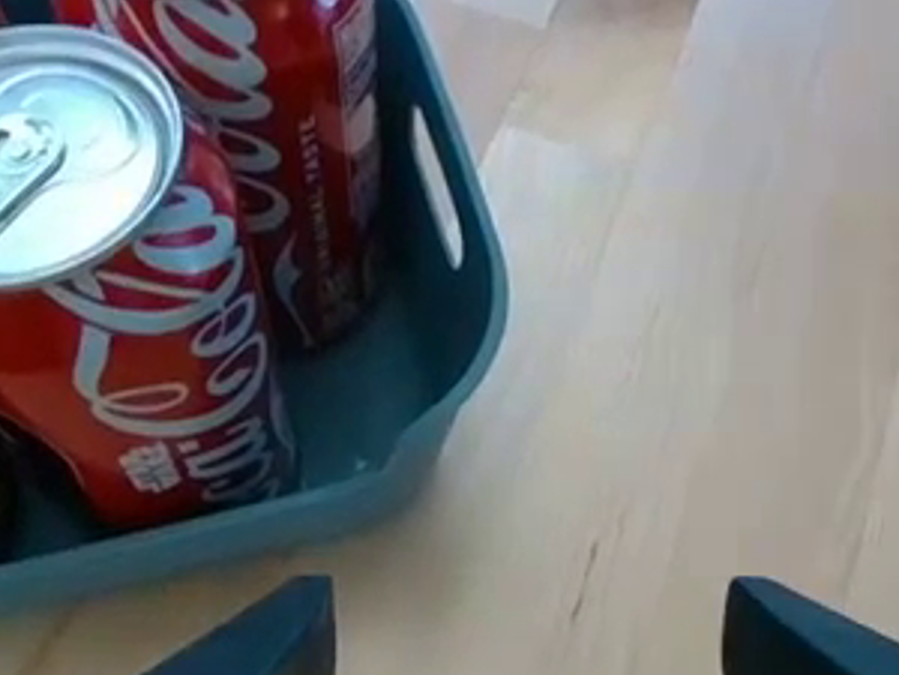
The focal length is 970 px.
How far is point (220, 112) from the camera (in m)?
0.191
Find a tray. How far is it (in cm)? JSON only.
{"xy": [379, 394], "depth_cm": 27.3}
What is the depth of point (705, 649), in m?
0.248
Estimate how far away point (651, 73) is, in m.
0.332
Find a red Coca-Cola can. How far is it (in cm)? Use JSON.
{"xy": [64, 283], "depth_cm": 15.2}
